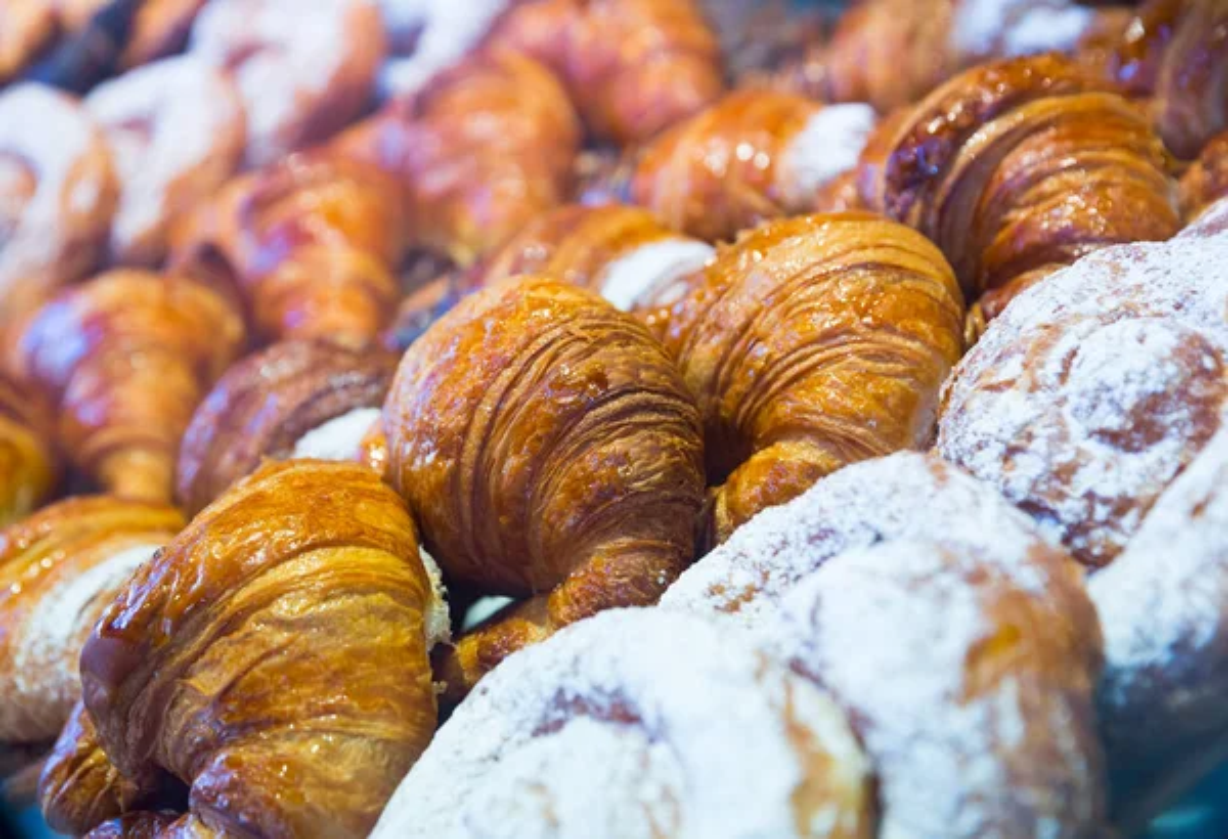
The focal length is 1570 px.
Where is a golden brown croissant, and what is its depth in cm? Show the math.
Pixel: (545, 459)
Opposite edges: (524, 279), (565, 623)
Size in the image = sqrt((565 - 524)^2 + (623 - 279)^2) = 346 px
Actual size: about 8.5 cm
Depth = focal length * actual size / size in the image = 1570 * 8.5 / 346 = 38.6 cm
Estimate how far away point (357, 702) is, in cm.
35.3
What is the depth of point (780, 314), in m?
0.398
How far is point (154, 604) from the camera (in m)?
0.362
